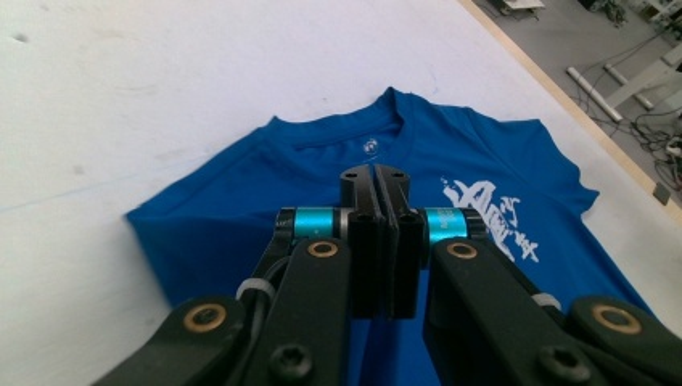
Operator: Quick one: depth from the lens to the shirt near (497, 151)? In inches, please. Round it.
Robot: 13
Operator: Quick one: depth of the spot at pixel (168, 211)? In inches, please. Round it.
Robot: 7
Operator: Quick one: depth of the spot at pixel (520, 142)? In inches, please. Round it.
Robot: 14
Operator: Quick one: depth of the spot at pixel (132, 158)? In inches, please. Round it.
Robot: 8
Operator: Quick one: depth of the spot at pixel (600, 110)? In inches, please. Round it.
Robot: 89
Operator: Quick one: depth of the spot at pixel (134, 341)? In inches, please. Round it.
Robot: 6
